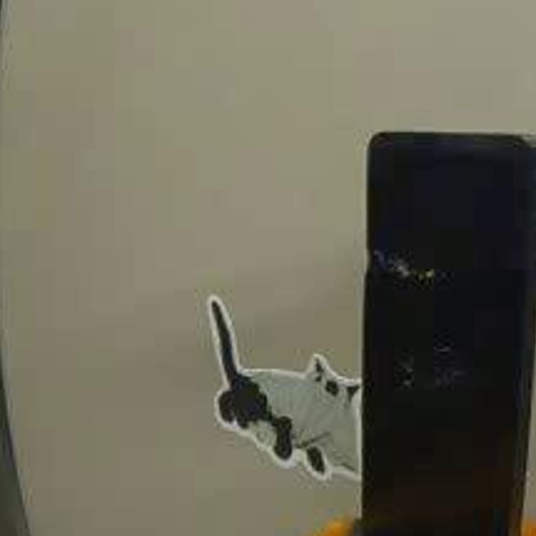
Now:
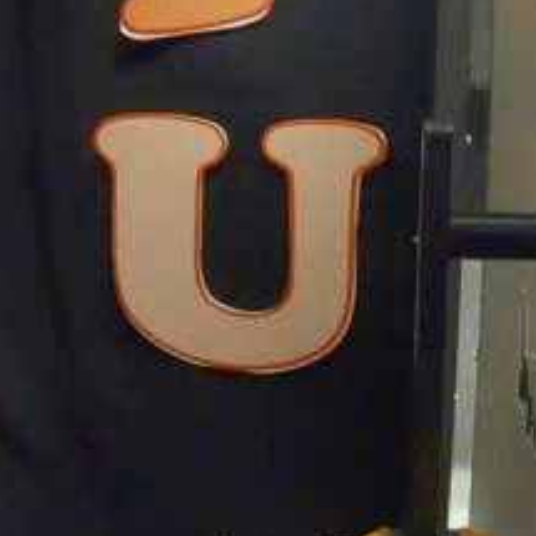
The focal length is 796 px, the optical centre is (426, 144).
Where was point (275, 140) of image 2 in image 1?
hidden
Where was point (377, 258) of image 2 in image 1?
hidden
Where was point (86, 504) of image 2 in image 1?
out of view
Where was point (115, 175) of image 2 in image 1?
out of view
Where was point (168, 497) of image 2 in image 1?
out of view
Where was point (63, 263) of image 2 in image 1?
out of view
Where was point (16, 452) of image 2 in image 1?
out of view
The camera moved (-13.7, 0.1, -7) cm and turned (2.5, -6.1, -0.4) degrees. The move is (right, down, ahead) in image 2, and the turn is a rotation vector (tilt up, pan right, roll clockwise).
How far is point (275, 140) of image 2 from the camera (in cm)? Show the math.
Same point in image 1: hidden, so can't triangulate
Depth ≈ 78.6 cm
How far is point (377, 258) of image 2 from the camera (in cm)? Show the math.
Same point in image 1: hidden, so can't triangulate
Depth ≈ 78.2 cm
